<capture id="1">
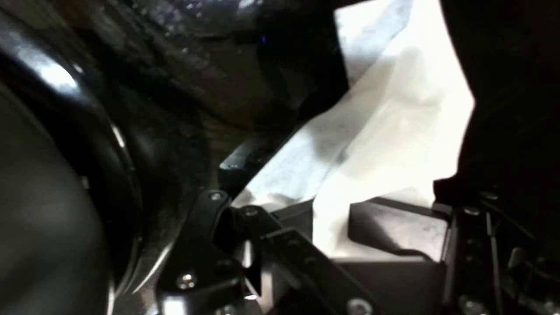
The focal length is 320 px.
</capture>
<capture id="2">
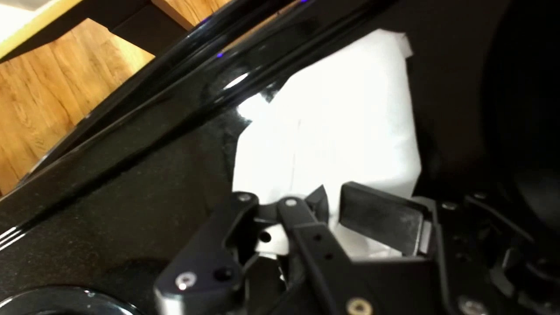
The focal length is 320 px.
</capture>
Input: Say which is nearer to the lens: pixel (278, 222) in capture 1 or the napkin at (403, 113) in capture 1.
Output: Pixel (278, 222) in capture 1 is nearer.
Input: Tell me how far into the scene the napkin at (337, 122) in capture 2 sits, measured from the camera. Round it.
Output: Depth: 16 cm.
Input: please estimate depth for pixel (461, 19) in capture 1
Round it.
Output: Around 12 cm.
